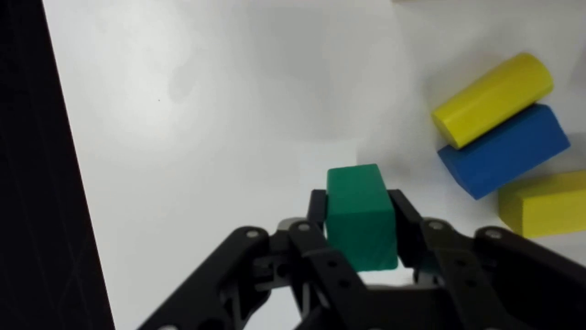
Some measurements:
Q1. Report the depth value at the surface at (92, 183). Give it in centimeters.
A1. 25.0

Q2. Which of these is closer to the viewer: the green block near (361, 224) or the surface at (201, 174)?
A2. green block near (361, 224)

Q3. is the surface at (12, 32) closer than 60 centimetres to the camera
Yes or no?
A3. No

